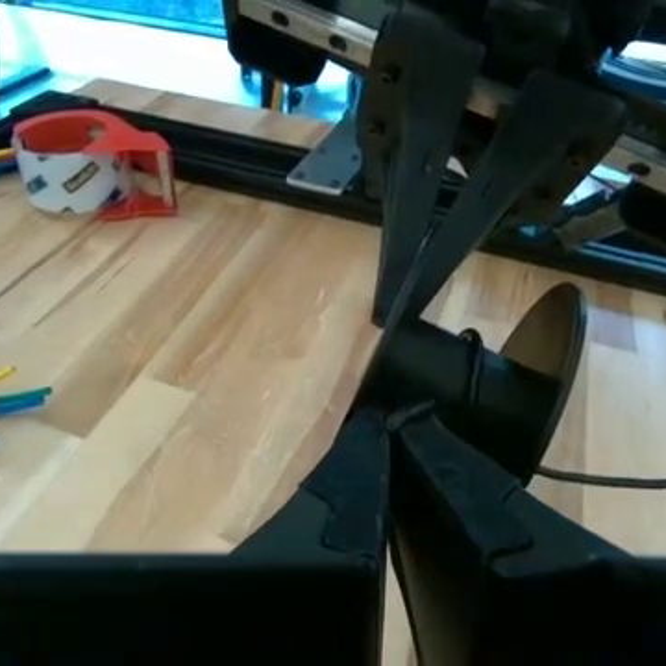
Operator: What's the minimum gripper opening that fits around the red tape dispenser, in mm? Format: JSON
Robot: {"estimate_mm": 122}
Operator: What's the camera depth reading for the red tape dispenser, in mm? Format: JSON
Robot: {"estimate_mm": 476}
